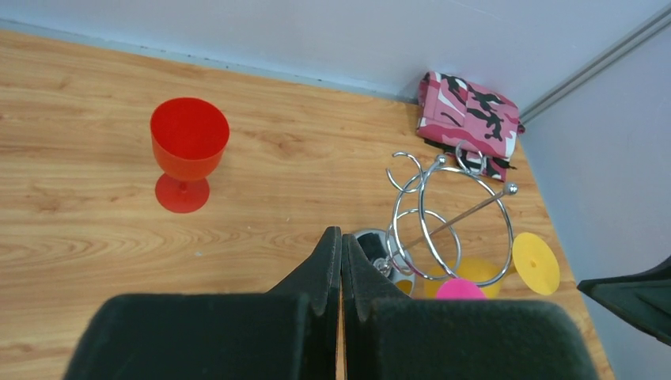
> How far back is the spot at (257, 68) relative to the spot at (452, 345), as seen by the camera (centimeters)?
64.6
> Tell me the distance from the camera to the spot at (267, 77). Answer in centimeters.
66.5
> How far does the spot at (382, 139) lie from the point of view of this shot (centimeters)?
72.3
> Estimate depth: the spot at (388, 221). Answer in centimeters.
64.1
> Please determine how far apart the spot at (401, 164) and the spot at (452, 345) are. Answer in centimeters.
69.9
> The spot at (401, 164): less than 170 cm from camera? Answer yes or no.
Yes
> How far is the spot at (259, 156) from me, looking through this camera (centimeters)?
58.6
